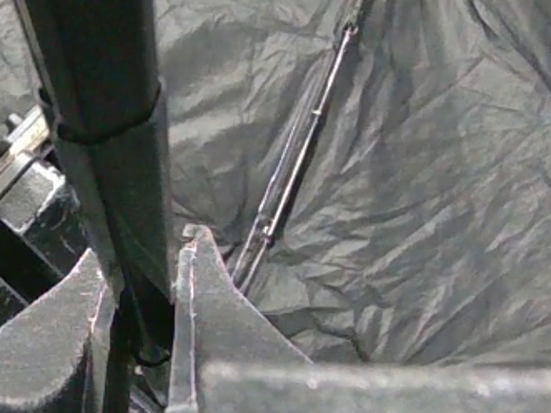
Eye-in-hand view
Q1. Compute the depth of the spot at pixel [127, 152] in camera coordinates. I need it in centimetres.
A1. 6.7 cm

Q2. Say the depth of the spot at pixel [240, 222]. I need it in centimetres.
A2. 39.0 cm

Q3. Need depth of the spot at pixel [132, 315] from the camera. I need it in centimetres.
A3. 9.9 cm

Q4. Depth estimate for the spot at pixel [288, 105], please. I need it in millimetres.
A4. 410 mm

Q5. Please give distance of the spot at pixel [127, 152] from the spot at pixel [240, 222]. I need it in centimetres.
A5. 32.3 cm

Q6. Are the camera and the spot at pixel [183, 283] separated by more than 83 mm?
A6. yes

